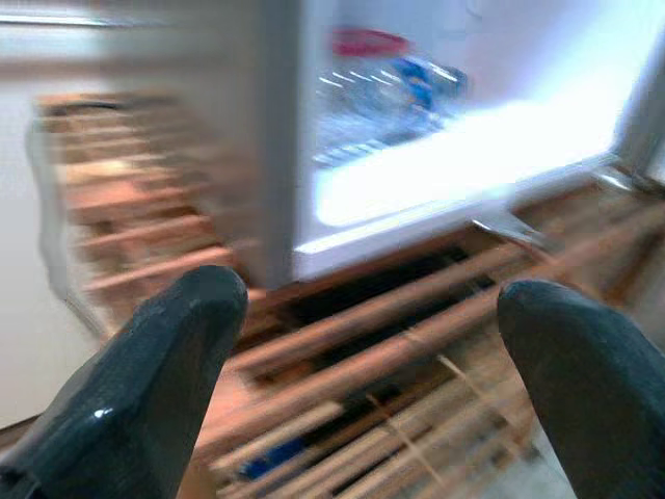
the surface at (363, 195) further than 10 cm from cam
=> Yes.
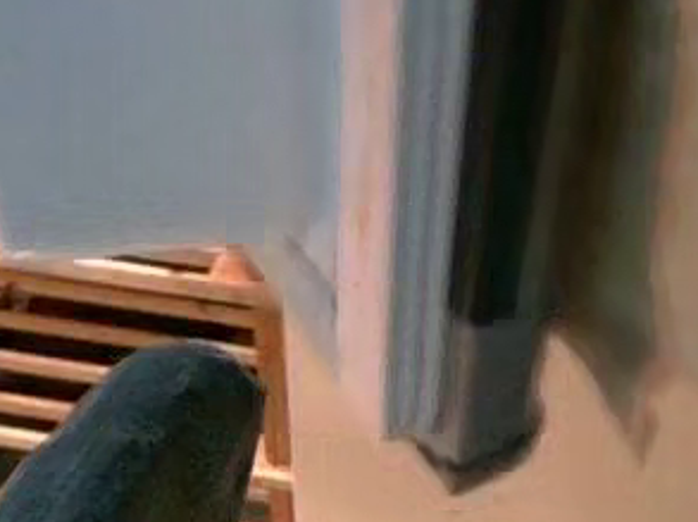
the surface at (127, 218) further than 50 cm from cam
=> No.
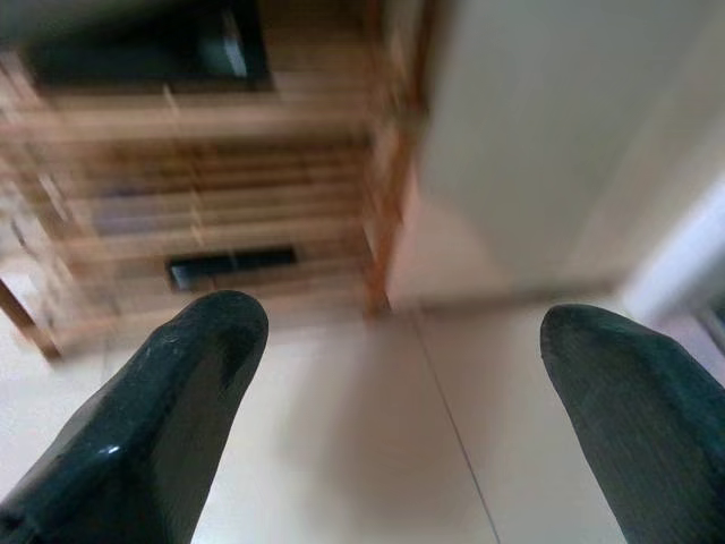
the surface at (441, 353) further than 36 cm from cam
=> Yes.
